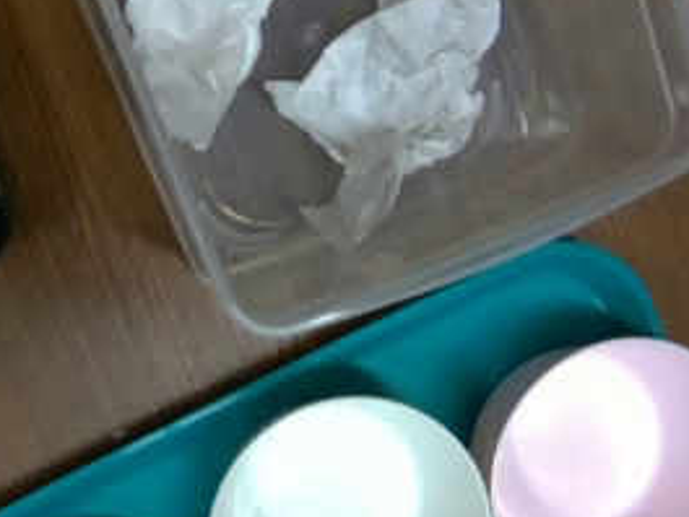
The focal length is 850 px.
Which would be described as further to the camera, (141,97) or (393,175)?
(393,175)

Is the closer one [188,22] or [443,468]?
[188,22]

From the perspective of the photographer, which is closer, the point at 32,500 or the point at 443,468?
the point at 32,500

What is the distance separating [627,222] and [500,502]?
14.6 cm

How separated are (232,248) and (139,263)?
4.2cm

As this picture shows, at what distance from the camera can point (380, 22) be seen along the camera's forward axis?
0.35 metres

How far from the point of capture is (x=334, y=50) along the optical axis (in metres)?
0.35

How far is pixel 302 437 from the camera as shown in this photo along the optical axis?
0.37 metres

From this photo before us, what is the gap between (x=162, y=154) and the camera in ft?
0.90

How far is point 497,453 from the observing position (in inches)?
14.63

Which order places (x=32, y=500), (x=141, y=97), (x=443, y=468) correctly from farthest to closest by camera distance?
(x=443, y=468)
(x=32, y=500)
(x=141, y=97)

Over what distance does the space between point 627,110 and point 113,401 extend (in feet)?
0.79

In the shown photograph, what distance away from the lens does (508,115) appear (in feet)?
1.35

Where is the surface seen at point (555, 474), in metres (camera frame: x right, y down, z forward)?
(0.097, 0.103, 0.426)

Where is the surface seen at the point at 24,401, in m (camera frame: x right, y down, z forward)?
(-0.141, 0.063, 0.354)

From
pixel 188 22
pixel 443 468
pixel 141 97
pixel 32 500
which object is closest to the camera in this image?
pixel 141 97

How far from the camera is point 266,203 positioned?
381 millimetres

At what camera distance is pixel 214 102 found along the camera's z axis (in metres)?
0.32

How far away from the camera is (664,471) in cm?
42.9

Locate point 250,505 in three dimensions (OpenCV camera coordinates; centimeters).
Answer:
(-4.1, 10.9, 36.9)

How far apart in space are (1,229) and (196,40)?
0.12m

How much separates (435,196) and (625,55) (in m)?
0.10

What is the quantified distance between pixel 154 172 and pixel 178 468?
13.4 cm
